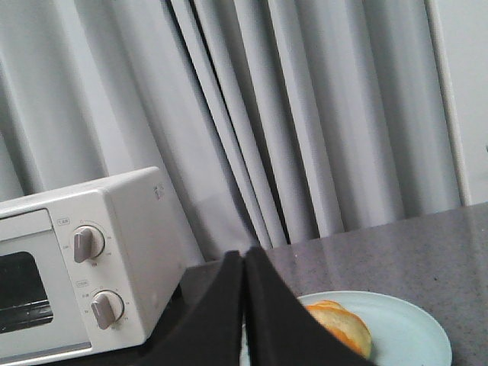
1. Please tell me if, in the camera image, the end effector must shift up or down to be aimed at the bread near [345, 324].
Down.
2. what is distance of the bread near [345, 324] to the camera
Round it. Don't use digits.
Thirty-three centimetres.
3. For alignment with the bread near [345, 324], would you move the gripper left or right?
Right.
